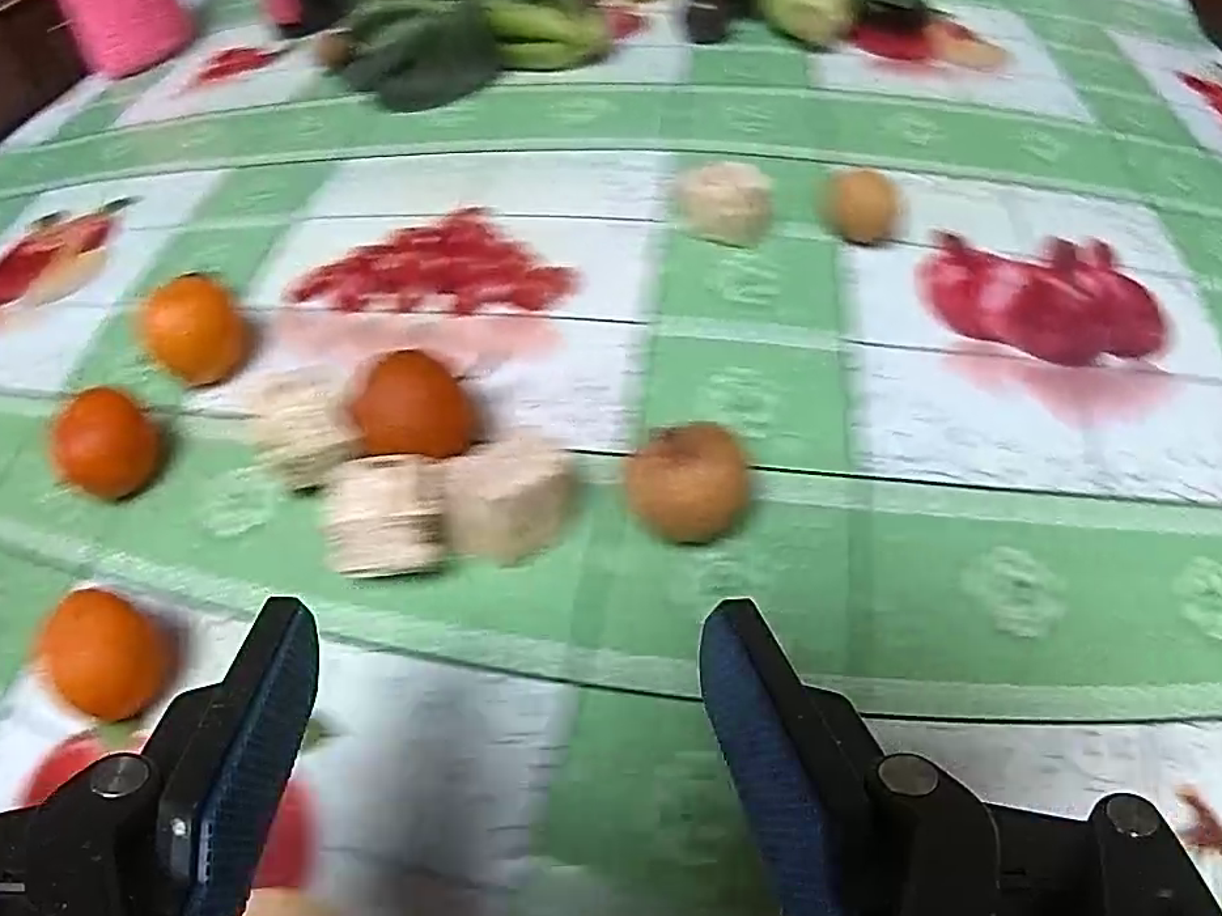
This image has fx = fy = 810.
Query: In this photo, which way must the small brown fruit at 861,206 travel vertically to reach the orange at 105,656: up or down?
Result: down
Query: Work out the camera-relative left/right, up/down and forward/back move that takes the brown round fruit at 686,484 to the spot where the small brown fruit at 861,206 is.
Result: right: 2.9 inches, up: 3.1 inches and forward: 2.3 inches
Query: Compared with 2 inches, is the brown round fruit at 686,484 narrower?
Result: yep
Query: Imagine someone sliding the brown round fruit at 686,484 over to the orange at 105,656. Right or left, in the image?
Result: left
